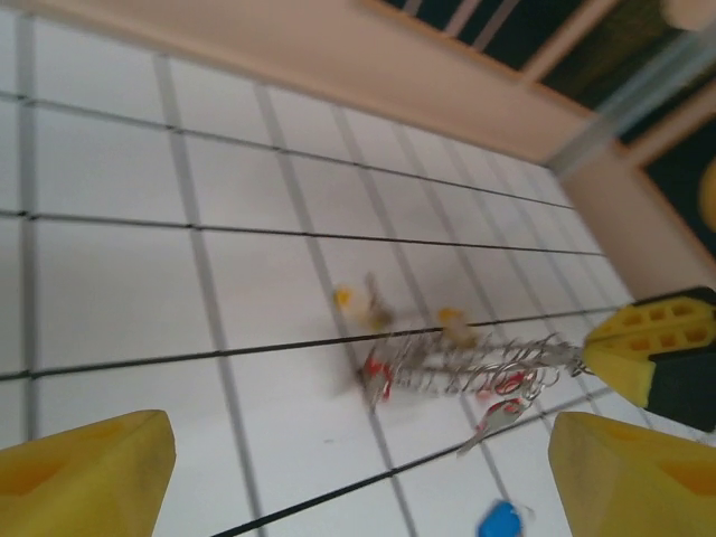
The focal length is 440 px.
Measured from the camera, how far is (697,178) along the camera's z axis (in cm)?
72.1

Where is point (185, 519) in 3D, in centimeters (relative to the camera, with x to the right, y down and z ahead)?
(-8.7, 12.7, 22.4)

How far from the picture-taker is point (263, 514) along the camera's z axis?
245 millimetres

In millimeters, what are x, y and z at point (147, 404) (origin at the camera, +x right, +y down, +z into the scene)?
(-115, 74, 243)

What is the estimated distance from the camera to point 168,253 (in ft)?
0.988

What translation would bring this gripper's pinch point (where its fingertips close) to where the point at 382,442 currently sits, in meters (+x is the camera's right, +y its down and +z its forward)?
(0.017, 0.087, 0.219)

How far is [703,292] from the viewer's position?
0.236 metres

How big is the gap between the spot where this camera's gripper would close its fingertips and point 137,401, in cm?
19.5

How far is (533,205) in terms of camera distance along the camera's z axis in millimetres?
699

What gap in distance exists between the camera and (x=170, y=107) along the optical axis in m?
0.377

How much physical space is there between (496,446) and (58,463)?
1.184 ft

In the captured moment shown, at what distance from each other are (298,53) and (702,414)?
0.489 m

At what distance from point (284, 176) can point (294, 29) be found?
0.184 meters

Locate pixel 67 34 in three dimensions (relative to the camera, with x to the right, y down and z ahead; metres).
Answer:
(-0.236, -0.194, 0.358)

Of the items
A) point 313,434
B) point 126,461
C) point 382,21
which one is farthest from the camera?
point 382,21

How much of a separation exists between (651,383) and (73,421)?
0.959 feet

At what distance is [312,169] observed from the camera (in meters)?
0.438

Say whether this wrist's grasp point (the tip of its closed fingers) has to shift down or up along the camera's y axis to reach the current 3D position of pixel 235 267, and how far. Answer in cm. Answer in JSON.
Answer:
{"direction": "up", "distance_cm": 3.6}

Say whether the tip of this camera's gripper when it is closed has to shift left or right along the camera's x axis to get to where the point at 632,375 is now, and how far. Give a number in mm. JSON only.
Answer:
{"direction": "right", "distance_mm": 141}

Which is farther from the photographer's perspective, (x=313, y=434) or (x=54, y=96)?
(x=54, y=96)

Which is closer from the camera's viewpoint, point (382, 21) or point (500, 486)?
point (500, 486)

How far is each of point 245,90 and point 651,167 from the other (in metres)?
0.712

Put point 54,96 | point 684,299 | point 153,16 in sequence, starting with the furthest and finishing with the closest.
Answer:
1. point 153,16
2. point 54,96
3. point 684,299

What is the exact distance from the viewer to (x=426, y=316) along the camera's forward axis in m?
0.413

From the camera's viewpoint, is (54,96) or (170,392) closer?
(170,392)

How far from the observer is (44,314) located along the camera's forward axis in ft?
0.784

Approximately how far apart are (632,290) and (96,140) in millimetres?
838
